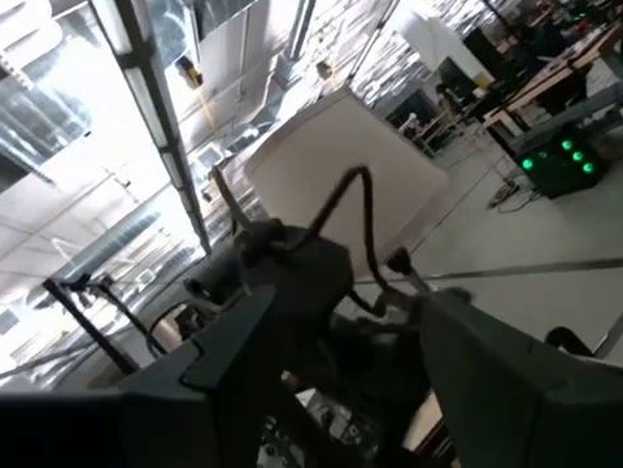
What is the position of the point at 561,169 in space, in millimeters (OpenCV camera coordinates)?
(1977, -509, 3296)

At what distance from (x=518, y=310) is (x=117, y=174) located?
3.63m

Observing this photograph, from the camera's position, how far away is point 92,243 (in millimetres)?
4738

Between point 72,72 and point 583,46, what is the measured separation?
323.6 centimetres

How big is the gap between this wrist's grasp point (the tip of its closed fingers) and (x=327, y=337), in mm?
191

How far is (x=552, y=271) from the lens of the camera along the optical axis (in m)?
2.64

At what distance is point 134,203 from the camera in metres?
4.81

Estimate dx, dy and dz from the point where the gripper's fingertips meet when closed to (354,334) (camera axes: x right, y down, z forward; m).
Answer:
(0.019, 0.051, 0.178)

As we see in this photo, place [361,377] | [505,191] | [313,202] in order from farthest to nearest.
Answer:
[505,191] > [313,202] > [361,377]

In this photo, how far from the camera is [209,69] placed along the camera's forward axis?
12.822 feet

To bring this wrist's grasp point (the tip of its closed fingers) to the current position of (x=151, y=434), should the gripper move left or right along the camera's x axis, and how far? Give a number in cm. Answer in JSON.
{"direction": "left", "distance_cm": 2.7}

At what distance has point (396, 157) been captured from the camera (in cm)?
53.7

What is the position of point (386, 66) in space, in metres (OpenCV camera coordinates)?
(0.895, -2.002, 5.017)

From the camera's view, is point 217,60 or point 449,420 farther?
point 217,60

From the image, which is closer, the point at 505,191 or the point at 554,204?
the point at 554,204

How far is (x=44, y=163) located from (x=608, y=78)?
388.4 centimetres

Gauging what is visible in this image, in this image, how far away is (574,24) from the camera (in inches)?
119.31

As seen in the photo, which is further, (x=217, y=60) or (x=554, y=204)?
(x=217, y=60)

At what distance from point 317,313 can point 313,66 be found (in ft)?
16.91

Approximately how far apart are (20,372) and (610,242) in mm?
5382

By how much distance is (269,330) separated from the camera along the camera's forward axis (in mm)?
91

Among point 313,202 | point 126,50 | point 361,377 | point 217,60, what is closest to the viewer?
point 361,377

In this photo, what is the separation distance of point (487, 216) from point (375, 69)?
85.69 inches

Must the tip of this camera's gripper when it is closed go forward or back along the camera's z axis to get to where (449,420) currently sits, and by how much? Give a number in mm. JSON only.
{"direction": "back", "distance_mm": 23}

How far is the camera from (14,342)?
440.1 cm

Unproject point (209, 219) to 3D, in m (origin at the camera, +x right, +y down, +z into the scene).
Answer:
(-1.227, -0.182, 5.083)

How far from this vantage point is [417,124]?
5.12m
